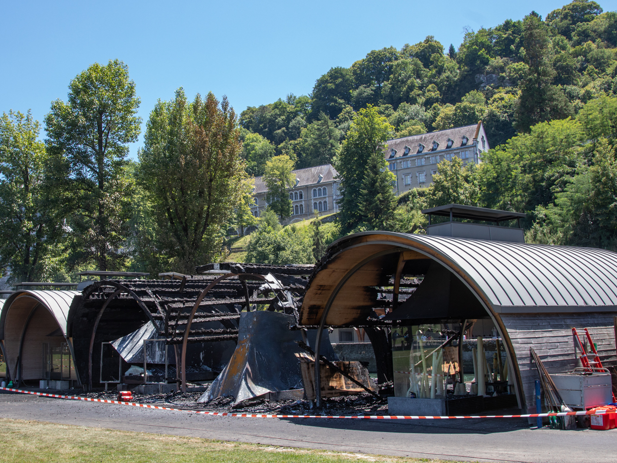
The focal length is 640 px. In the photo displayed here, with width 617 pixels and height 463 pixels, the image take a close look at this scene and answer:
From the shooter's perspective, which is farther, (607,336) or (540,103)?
(540,103)

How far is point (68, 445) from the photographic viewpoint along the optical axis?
37.3ft

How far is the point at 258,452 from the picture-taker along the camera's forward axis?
417 inches

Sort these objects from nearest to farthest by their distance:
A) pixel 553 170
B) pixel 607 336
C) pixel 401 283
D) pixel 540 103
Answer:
pixel 607 336 → pixel 401 283 → pixel 553 170 → pixel 540 103

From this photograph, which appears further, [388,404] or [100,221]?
[100,221]

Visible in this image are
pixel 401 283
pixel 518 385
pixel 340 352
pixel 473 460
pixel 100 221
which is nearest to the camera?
pixel 473 460

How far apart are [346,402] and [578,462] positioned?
9.74 meters

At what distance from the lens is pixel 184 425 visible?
48.6ft

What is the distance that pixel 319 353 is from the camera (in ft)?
59.0

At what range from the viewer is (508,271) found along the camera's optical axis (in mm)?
15486

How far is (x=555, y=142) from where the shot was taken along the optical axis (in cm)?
5743

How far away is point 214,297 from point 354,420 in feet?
37.2

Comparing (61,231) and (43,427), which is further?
(61,231)

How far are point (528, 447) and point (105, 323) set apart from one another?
19.2 m

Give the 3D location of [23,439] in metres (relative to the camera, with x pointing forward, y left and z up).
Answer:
(12.21, 5.65, -4.12)

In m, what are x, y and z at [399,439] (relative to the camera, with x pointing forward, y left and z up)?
(12.15, -1.67, -3.86)

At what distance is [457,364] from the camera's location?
1660 centimetres

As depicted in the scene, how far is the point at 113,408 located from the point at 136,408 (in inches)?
27.1

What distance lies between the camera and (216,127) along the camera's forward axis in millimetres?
36915

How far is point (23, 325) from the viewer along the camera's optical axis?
93.6 feet

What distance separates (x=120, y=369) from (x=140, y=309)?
3406 millimetres

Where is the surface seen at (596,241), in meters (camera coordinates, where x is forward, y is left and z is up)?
(40.37, -17.17, -0.58)

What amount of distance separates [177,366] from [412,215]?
48.4 m
